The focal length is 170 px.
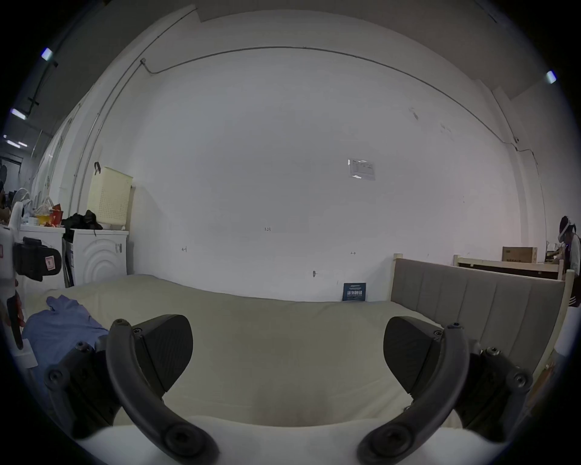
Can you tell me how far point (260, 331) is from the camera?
63.5 centimetres

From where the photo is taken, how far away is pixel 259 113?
118.3cm

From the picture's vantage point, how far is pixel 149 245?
113.4 cm

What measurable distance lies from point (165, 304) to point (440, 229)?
2122 mm

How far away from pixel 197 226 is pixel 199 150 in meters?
0.63

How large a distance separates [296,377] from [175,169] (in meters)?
1.56

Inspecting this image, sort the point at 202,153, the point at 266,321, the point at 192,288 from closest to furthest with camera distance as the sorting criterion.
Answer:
the point at 266,321 < the point at 192,288 < the point at 202,153

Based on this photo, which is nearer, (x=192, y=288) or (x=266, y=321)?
(x=266, y=321)

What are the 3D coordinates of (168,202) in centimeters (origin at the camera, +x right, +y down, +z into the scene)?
(-98.8, -24.2, 114.9)

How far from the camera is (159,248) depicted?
1134 millimetres

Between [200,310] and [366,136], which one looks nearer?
[200,310]

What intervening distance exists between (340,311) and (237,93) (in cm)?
191.9

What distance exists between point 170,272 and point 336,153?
1590mm

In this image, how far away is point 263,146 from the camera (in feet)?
3.85

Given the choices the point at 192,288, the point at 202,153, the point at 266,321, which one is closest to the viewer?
the point at 266,321

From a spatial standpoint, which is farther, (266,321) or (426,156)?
(426,156)

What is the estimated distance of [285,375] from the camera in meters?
0.38

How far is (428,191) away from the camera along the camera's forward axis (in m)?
1.19

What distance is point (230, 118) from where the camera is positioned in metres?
1.18

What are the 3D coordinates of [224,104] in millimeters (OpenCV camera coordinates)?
(-595, -1142, 1181)

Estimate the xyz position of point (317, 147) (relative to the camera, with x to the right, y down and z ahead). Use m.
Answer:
(0.199, -0.639, 1.183)

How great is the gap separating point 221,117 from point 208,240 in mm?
1036

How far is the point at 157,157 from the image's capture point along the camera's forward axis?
1157 mm
